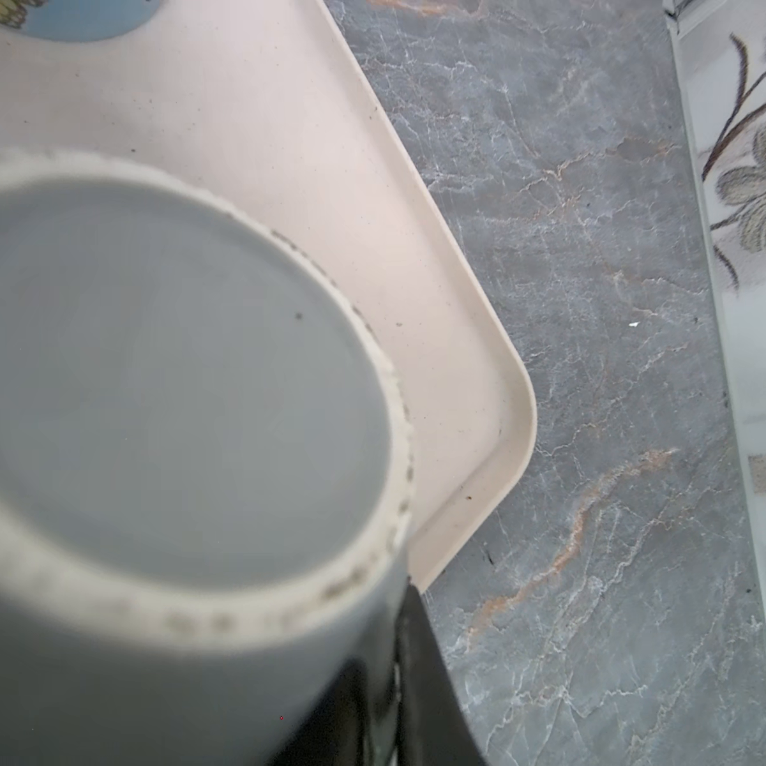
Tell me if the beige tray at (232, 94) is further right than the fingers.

No

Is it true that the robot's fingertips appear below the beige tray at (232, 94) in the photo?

Yes

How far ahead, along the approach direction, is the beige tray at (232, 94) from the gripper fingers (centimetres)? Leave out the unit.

12.9

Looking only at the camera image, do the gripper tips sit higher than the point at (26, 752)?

Yes

